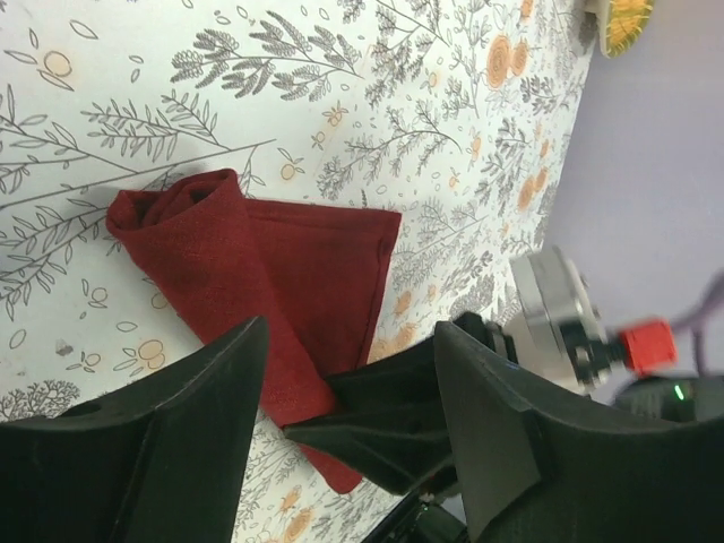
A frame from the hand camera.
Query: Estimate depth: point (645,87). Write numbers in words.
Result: fifty-three centimetres
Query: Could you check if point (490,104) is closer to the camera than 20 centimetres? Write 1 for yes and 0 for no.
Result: 0
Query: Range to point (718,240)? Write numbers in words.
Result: fifty-two centimetres
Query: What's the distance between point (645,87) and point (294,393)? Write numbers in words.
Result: fifty-six centimetres
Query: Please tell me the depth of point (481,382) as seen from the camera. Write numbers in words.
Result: nine centimetres
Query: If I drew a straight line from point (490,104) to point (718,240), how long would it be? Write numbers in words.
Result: thirty-seven centimetres
